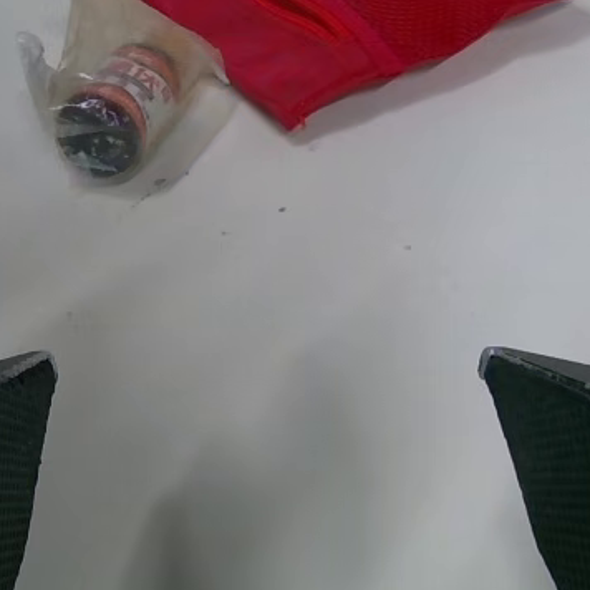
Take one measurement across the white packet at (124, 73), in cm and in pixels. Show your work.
Physical size ≈ 5.1 cm
Endpoints: (67, 163), (161, 16)
Size in pixels = √((161 - 67)² + (163 - 16)²) = 174 px
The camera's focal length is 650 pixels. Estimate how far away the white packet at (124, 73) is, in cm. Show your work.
Distance = focal length · physical size / size in pixels = 650 · 5.1 / 174 = 19.1 cm
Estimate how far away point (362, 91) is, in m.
0.224
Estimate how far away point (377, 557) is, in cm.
13.8
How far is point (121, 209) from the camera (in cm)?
19.5
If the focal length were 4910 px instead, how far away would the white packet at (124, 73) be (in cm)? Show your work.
Distance = focal length · physical size / size in pixels = 4910 · 5.1 / 174 = 143.9 cm
